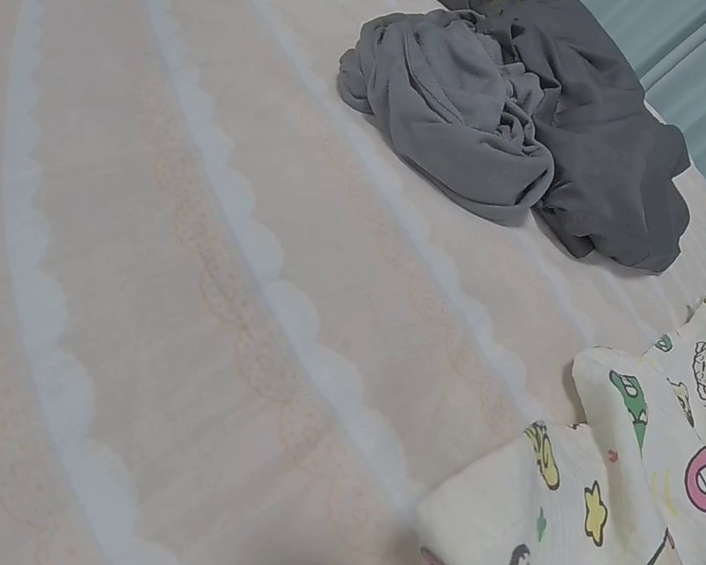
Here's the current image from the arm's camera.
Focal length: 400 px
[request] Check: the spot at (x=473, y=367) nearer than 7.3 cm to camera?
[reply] No.
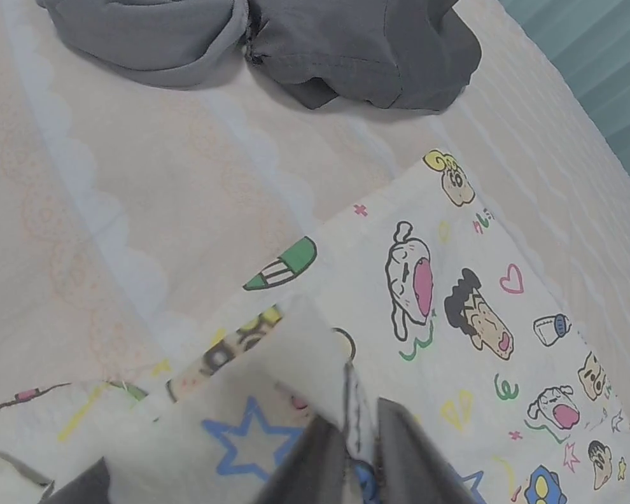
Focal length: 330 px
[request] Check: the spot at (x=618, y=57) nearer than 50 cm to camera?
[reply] No.
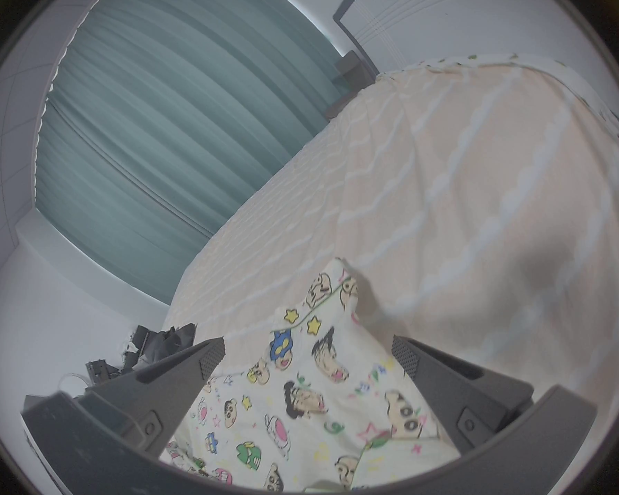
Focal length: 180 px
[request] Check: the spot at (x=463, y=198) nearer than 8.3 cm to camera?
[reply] No.
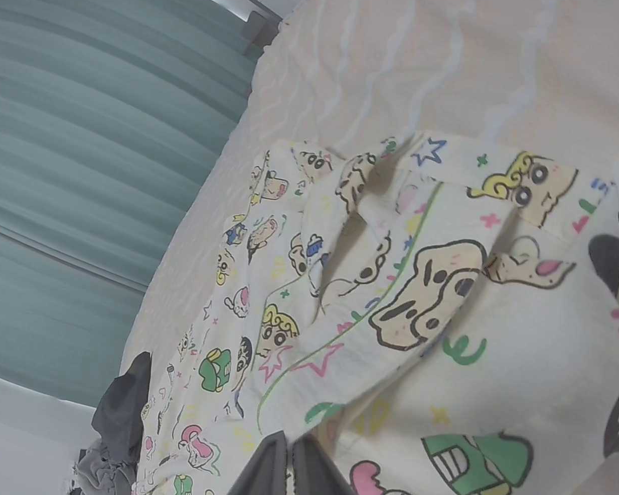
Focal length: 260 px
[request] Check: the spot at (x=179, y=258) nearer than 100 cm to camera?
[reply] Yes.
